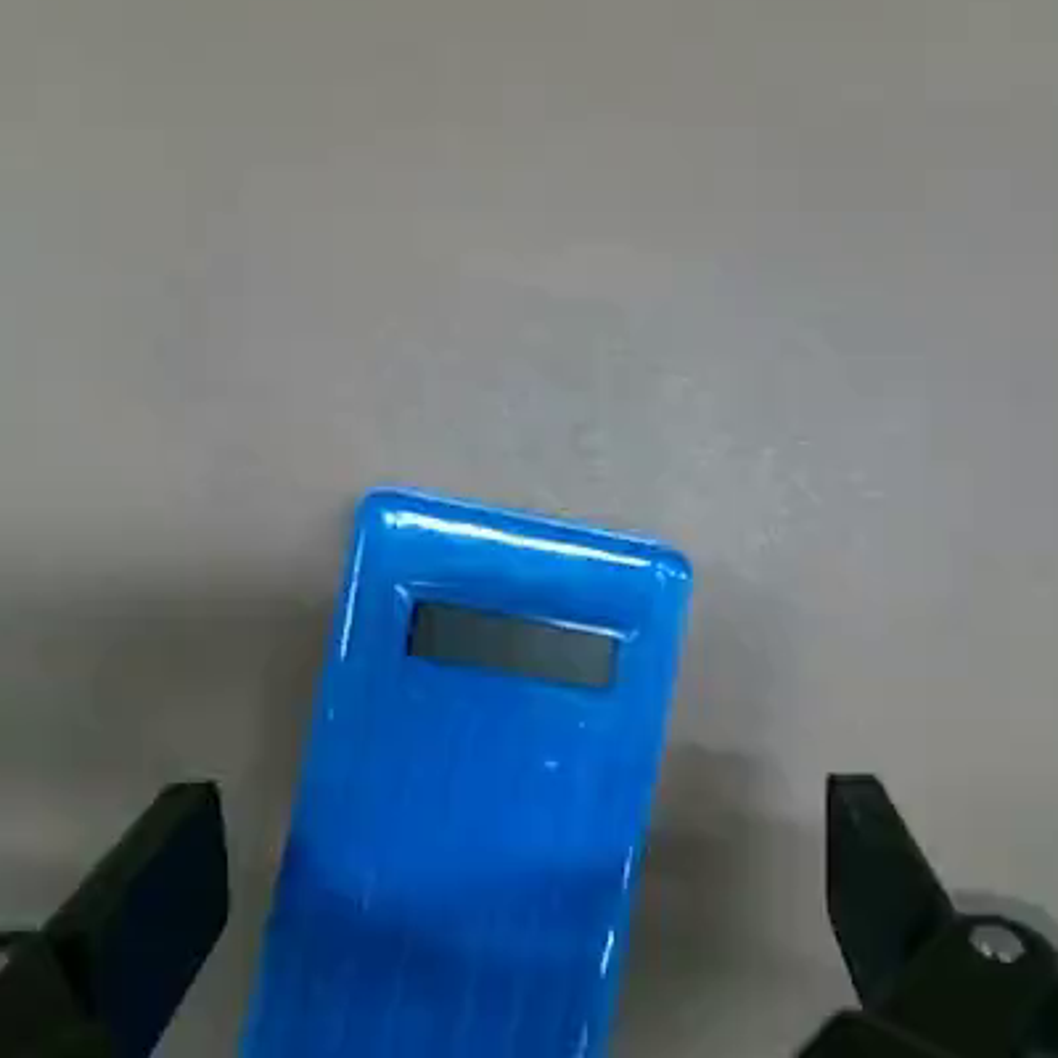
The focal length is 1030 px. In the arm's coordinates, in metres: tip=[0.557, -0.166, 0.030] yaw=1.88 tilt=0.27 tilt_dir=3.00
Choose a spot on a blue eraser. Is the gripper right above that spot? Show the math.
Blue eraser: at (495, 768)
Spot straight below the gripper: (534, 786)
Offset right in the image ≈ -0.006 m
Offset up in the image ≈ 0.005 m
Image right, in the arm's axes = (cos(yaw), sin(yaw)) = (cos(1.88), sin(1.88)) = (-0.304, 0.953)
Image up, in the arm's axes = (-sin(yaw), cos(yaw)) = (-0.953, -0.304)
Move = offset right × image right + offset up × image up = -0.006 × (-0.304, 0.953) + 0.005 × (-0.953, -0.304) = (-0.003, -0.007) m
New position = tip + move = (0.557, -0.166) + (-0.003, -0.007) = (0.554, -0.173) m
Distance to move = √((-0.003)² + (-0.007)²) = 0.008 m
Lined up (within 0.02 m)? 0.008 < 0.02, so yes
